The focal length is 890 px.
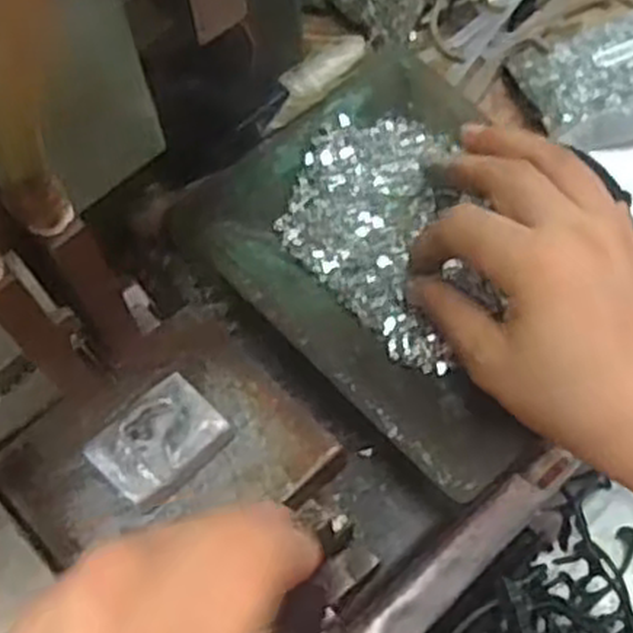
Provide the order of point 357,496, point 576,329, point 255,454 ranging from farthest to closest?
point 357,496, point 576,329, point 255,454

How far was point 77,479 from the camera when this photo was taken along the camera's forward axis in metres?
0.259

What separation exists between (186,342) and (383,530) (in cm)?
15.9

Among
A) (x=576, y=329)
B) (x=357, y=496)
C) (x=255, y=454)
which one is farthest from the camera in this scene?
(x=357, y=496)

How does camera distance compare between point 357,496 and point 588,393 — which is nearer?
point 588,393

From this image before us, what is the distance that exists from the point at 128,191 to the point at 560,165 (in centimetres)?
20.0

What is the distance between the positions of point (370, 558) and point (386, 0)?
363 millimetres

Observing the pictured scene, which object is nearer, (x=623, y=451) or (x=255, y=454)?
(x=255, y=454)

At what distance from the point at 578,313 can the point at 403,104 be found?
186mm

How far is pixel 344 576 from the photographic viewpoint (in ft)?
1.181

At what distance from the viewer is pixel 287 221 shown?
44.7cm

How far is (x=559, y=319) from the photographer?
0.335m

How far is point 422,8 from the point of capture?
0.597m

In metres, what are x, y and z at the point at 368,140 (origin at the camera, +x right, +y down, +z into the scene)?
(0.028, -0.088, 0.464)

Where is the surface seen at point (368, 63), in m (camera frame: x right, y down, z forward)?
(0.029, -0.130, 0.479)

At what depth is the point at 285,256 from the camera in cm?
44.0

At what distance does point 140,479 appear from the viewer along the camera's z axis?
250 mm

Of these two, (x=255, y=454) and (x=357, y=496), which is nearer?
(x=255, y=454)

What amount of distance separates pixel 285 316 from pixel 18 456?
0.548 feet

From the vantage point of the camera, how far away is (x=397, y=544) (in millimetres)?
391

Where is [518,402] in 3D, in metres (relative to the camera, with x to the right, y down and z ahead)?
(0.083, 0.036, 0.356)

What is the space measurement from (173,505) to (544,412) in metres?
0.164

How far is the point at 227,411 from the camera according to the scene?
267 mm
